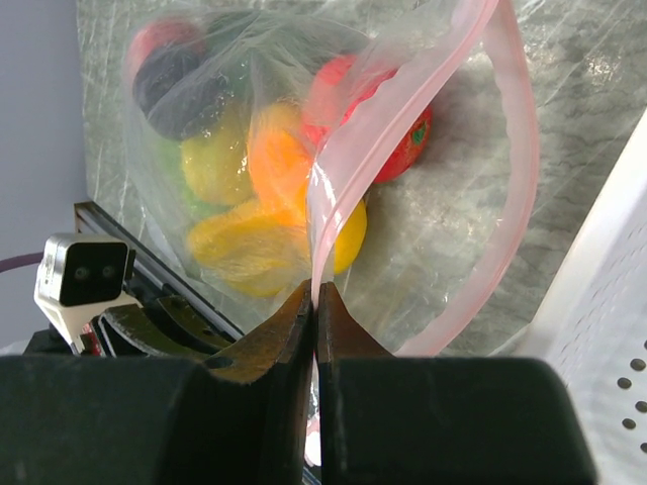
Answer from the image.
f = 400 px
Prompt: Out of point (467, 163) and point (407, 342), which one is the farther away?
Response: Point (407, 342)

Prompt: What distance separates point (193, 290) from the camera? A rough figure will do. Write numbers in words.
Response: Forty-six centimetres

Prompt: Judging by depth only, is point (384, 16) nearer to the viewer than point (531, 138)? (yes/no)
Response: No

